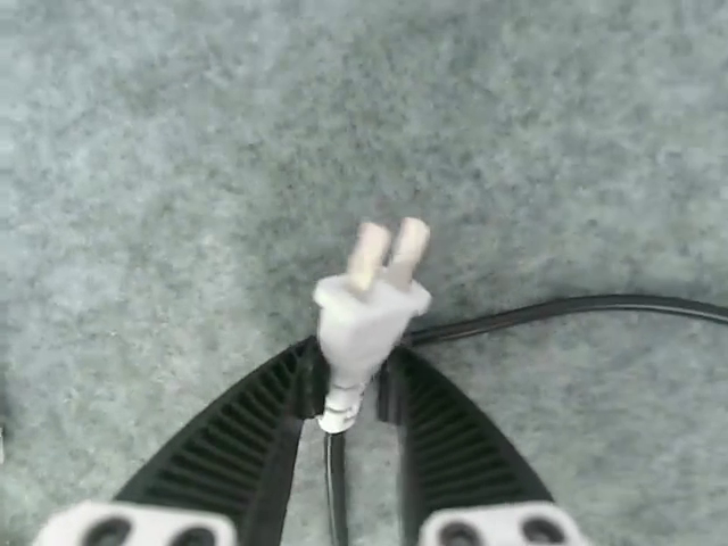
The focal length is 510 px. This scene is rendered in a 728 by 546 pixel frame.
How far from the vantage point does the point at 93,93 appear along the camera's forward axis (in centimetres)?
11.4

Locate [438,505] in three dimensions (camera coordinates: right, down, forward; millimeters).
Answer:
(10, 37, 81)

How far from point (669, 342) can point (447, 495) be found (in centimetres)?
6.2

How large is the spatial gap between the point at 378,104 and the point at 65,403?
0.106 metres

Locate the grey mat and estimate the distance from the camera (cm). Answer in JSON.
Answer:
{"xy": [172, 137], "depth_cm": 11.3}

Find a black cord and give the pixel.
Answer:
(569,308)

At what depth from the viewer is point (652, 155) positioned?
4.10 inches

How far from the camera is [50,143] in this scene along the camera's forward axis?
117 mm

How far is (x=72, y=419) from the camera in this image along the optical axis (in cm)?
13.0

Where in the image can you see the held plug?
(364, 313)

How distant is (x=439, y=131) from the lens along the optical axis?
107 millimetres

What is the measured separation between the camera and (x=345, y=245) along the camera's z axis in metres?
0.114

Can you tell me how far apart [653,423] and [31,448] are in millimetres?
153

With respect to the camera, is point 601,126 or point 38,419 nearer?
point 601,126

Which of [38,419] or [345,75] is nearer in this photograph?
[345,75]

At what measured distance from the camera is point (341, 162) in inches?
4.35

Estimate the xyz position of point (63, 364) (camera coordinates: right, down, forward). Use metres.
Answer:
(-0.077, 0.023, 0.127)

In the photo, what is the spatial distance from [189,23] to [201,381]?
0.263 ft

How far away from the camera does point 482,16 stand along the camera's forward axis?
0.103 meters
